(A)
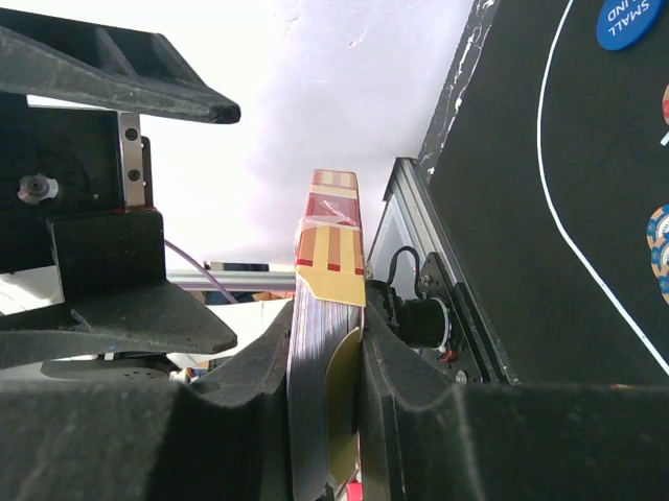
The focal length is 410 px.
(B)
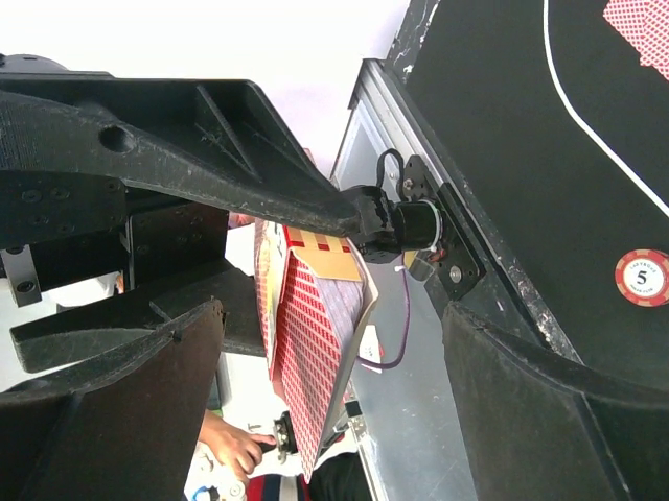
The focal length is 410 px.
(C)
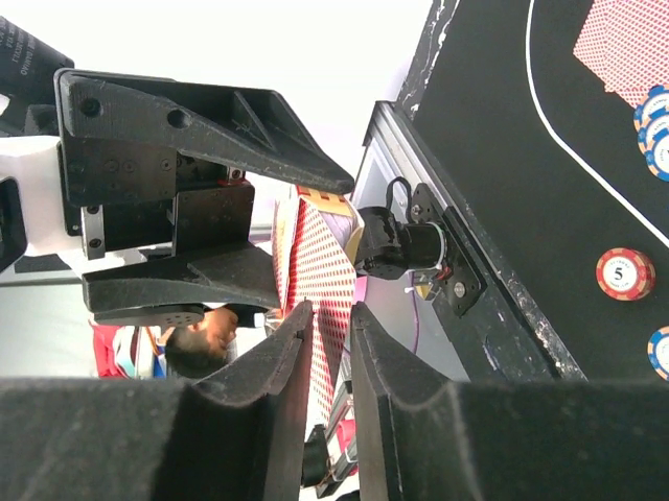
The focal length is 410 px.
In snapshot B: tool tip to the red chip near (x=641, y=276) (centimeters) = 25
